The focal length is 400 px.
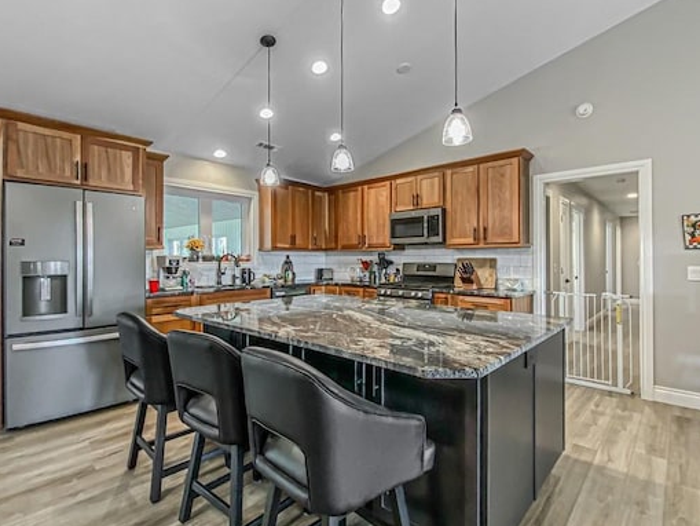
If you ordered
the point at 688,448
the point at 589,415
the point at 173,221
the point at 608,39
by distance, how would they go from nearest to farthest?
the point at 688,448 < the point at 589,415 < the point at 608,39 < the point at 173,221

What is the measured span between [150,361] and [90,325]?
1639mm

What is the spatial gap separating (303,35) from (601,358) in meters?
4.56

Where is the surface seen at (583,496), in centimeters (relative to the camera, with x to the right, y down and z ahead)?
(125, 125, 213)

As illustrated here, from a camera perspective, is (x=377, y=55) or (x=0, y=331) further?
(x=377, y=55)

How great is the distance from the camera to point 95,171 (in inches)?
133

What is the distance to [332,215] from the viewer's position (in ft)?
20.4

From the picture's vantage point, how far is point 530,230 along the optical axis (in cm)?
446

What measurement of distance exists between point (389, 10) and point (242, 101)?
167 centimetres

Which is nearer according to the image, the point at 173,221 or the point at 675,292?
the point at 675,292

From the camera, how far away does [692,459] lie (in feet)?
8.30

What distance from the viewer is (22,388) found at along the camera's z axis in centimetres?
294

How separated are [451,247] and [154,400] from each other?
3738 mm

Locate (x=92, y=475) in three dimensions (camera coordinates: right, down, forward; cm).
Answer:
(-154, 127, 232)

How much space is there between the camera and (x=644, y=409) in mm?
3405

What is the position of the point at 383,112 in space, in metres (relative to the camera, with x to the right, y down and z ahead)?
(0.38, -1.75, 4.72)

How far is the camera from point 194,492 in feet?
6.35

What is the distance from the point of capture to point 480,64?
13.6 feet

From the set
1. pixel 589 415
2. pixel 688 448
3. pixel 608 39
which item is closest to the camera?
pixel 688 448

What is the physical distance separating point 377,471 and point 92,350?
302cm

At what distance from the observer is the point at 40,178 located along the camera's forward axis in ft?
10.1

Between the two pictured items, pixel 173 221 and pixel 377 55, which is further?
pixel 173 221

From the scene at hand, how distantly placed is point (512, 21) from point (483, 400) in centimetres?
350
